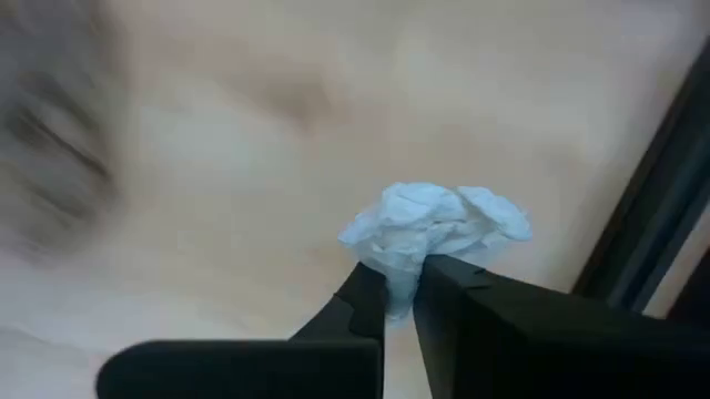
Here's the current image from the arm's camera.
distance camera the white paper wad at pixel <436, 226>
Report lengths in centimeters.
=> ~9.9 cm
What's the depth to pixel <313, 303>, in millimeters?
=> ~179 mm
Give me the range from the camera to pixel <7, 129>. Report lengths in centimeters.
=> ~15.3 cm
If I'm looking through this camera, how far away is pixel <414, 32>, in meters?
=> ~0.151 m
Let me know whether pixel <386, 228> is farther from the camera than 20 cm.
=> No
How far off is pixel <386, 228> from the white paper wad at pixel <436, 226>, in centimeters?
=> ~1.4 cm
